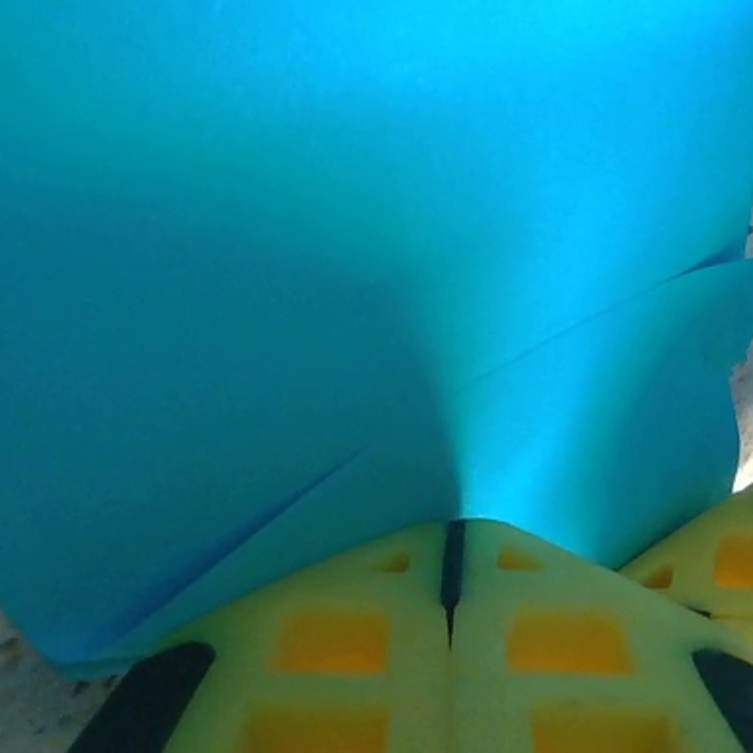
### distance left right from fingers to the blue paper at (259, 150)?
1.5 centimeters left

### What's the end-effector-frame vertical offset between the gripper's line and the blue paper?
5.6 centimeters up

